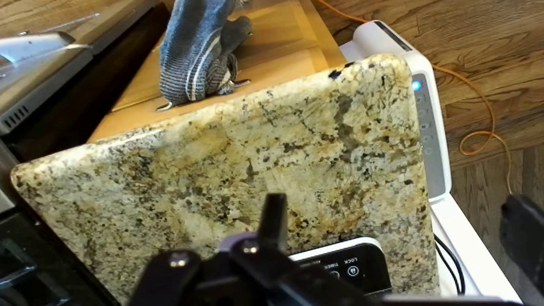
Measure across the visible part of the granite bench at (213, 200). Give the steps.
Real size ≈ 42.9 cm
Edges: (47, 223), (424, 171)
Size in the image = √((424 − 47)² + (223 − 171)²) = 381 px
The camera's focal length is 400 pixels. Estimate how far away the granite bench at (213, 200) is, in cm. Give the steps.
Depth = focal length × real size ÷ size in the image = 400 × 42.9 ÷ 381 = 45.0 cm
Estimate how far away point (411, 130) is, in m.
0.445
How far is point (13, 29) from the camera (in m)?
1.259
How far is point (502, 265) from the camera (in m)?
2.080
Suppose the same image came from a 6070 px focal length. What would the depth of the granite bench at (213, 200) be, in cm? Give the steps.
Depth = focal length × real size ÷ size in the image = 6070 × 42.9 ÷ 381 = 683.5 cm
